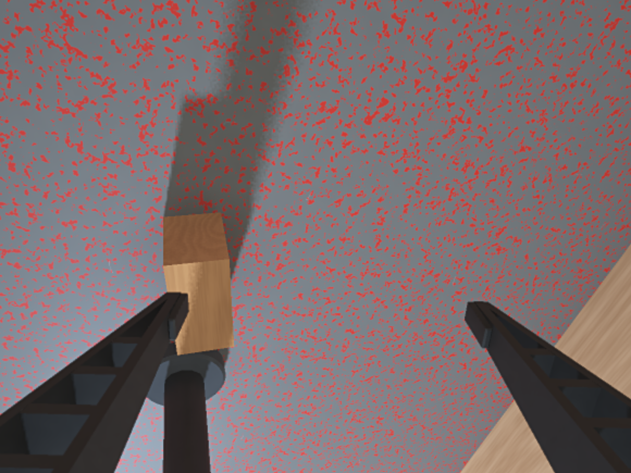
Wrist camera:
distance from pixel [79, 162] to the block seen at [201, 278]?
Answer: 0.130 meters
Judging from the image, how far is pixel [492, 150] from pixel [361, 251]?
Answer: 0.161 meters
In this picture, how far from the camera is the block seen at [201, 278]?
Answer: 0.359 meters
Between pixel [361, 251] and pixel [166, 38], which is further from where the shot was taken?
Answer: pixel [361, 251]
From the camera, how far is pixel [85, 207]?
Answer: 0.374 meters
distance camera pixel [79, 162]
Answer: 0.353 meters
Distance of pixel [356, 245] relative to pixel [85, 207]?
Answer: 0.254 meters
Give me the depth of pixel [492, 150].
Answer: 0.449 meters
